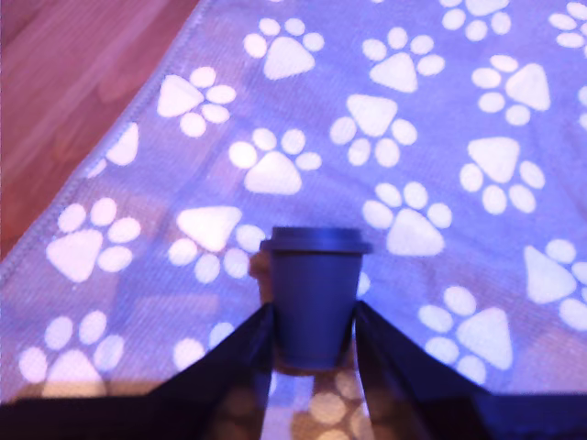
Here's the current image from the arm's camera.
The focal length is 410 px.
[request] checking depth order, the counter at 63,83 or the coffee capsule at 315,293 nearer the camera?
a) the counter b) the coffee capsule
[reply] b
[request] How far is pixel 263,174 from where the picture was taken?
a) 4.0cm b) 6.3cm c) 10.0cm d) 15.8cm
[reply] d
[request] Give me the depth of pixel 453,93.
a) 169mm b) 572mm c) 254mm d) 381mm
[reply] a
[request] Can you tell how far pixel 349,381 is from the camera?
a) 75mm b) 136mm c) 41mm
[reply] b
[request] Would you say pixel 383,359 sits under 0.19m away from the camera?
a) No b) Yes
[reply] b
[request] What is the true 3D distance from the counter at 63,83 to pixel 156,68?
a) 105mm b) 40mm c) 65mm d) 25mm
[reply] b
